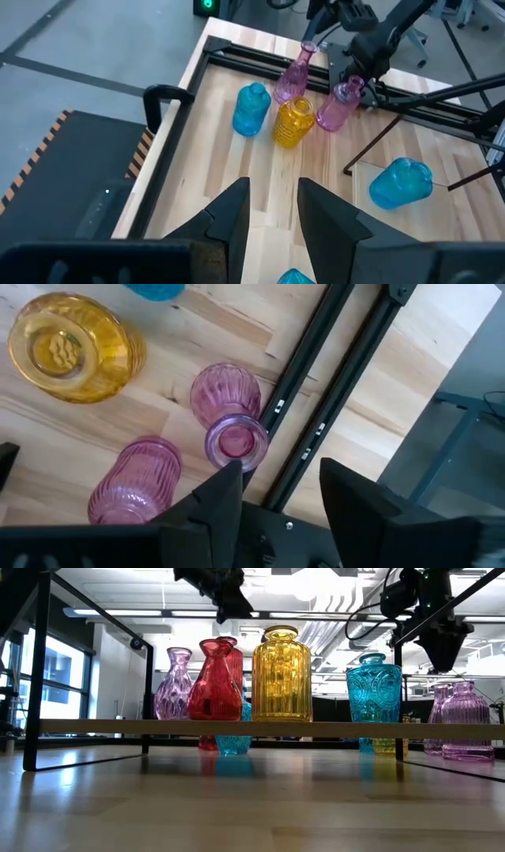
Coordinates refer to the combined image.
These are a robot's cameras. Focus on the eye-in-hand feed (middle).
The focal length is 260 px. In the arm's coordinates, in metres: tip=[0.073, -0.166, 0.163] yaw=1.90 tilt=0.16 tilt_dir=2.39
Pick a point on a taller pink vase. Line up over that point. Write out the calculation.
Taller pink vase: at (235, 438)
Where the gripper would land: (268, 443)
Offset right in the image ~ -0.018 m
Offset up in the image ~ 0.003 m
Image right, in the arm's axes = (cos(yaw), sin(yaw)) = (cos(1.90), sin(1.90)) = (-0.323, 0.946)
Image up, in the arm's axes = (-sin(yaw), cos(yaw)) = (-0.946, -0.323)
Move = offset right * image right + offset up * image up = -0.018 * (-0.323, 0.946) + 0.003 * (-0.946, -0.323) = (0.003, -0.018) m
Target = tip + move = (0.073, -0.166) + (0.003, -0.018) = (0.076, -0.184) m
Distance to move = sqrt(0.003**2 + (-0.018)**2) = 0.018 m
Lined up to begin with (within 0.02 m)? 0.018 < 0.02, so yes
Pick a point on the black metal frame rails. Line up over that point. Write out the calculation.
Black metal frame rails: at (335, 402)
Where the gripper would land: (268, 443)
Offset right in the image ~ 0.099 m
Offset up in the image ~ -0.006 m (measured in the arm's xy plane; from this camera angle, the point appears above the landing spot)
Image right, in the arm's axes = (cos(yaw), sin(yaw)) = (cos(1.90), sin(1.90)) = (-0.323, 0.946)
Image up, in the arm's axes = (-sin(yaw), cos(yaw)) = (-0.946, -0.323)
Move = offset right * image right + offset up * image up = 0.099 * (-0.323, 0.946) + (-0.006) * (-0.946, -0.323) = (-0.026, 0.096) m
Target = tip + move = (0.073, -0.166) + (-0.026, 0.096) = (0.047, -0.070) m
Distance to move = sqrt((-0.026)**2 + 0.096**2) = 0.099 m
Lined up to begin with (within 0.02 m)? 0.099 >= 0.02, so no
